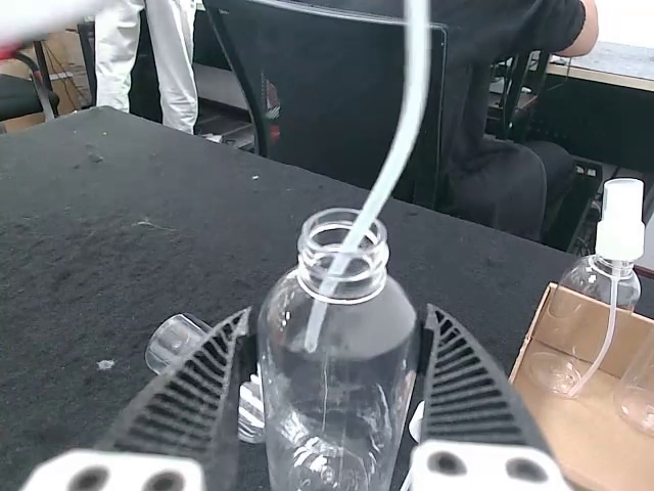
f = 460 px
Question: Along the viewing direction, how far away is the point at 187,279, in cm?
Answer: 36.0cm

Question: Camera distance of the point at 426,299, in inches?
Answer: 14.1in

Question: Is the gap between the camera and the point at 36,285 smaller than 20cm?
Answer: no

